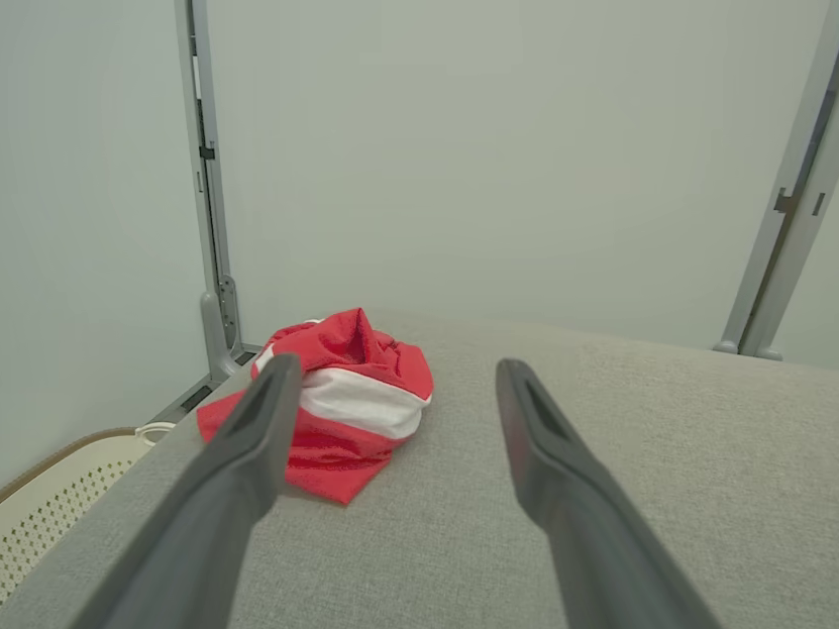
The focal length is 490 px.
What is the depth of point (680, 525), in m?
0.29
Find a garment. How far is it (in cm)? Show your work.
Position in the image: (365, 372)
Opposite edges: (323, 320), (375, 473)
Span in the image = √((375 − 323)² + (473 − 320)²) = 162 px
Real span ≈ 10.8 cm
Depth = focal length × real span ÷ span in the image = 490 × 10.8 ÷ 162 = 32.7 cm
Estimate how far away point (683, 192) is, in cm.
78.1
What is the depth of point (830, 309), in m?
0.78
